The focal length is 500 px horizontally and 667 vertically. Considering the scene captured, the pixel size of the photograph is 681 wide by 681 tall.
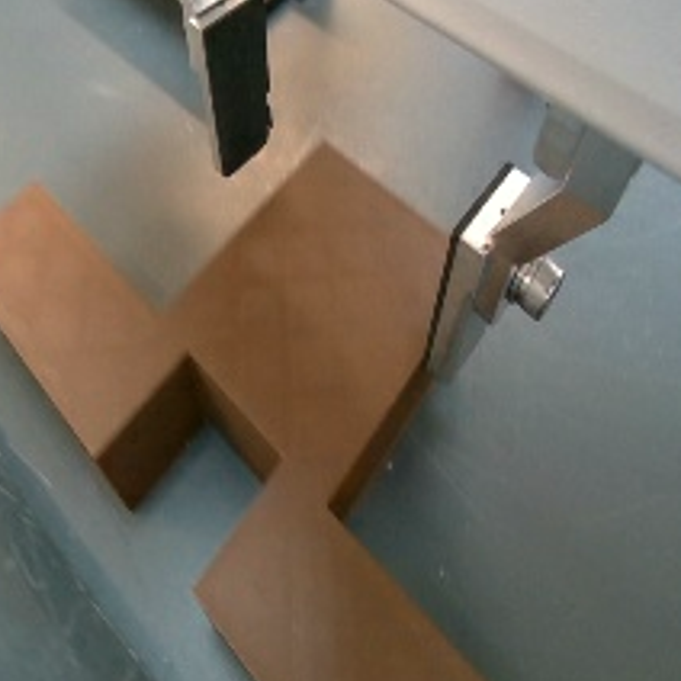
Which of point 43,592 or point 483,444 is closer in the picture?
point 43,592

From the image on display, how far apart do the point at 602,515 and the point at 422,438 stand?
0.174 feet

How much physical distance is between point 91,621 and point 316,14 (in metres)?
0.218

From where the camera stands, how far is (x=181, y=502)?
14.3cm

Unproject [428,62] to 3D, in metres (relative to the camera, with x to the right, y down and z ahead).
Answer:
(0.040, -0.095, 0.231)

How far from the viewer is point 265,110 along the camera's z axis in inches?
6.80

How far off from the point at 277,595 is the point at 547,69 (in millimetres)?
88

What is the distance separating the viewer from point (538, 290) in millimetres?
120

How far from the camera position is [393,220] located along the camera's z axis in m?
0.150

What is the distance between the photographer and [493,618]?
13.5 centimetres

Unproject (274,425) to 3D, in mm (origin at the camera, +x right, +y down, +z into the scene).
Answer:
(-16, 16, 122)

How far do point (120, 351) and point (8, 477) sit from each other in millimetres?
53

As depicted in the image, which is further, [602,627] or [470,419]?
[470,419]

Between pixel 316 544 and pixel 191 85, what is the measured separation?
172 millimetres

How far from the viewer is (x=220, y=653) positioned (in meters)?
0.128

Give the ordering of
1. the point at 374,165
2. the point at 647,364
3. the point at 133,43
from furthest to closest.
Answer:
the point at 133,43, the point at 374,165, the point at 647,364

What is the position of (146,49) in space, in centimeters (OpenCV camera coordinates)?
(-9.1, -10.2, 22.8)

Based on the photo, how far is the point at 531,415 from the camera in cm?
16.1

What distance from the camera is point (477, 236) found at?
11.2cm

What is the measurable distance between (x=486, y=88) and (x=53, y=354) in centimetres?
19.2

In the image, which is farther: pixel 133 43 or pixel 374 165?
pixel 133 43

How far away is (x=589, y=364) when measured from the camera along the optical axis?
169mm

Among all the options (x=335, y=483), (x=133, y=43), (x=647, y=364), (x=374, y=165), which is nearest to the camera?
(x=335, y=483)
